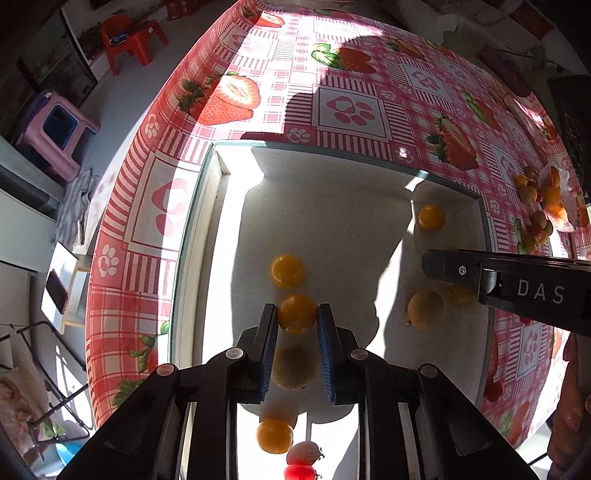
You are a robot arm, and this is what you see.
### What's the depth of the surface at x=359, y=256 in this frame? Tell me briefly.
The surface at x=359, y=256 is at a depth of 150 millimetres.

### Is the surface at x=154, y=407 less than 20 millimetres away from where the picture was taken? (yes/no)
no

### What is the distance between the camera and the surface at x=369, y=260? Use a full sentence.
From the lens, the surface at x=369, y=260 is about 150 millimetres away.

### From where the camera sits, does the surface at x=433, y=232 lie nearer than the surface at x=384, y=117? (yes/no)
yes

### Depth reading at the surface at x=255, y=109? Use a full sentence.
By my estimate, the surface at x=255, y=109 is 176 millimetres from the camera.

